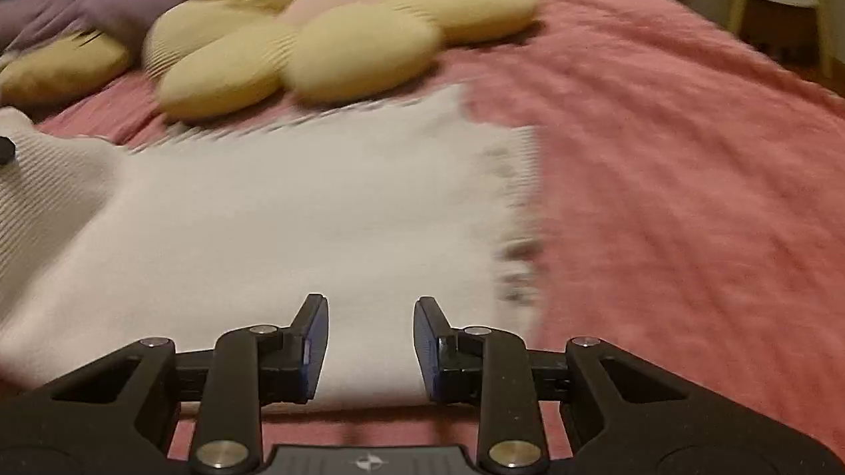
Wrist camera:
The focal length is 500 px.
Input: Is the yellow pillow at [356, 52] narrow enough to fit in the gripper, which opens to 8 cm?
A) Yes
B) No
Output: B
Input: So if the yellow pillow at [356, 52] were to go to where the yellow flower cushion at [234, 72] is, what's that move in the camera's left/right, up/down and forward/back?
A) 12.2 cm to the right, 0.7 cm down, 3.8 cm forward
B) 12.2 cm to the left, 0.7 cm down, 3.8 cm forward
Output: B
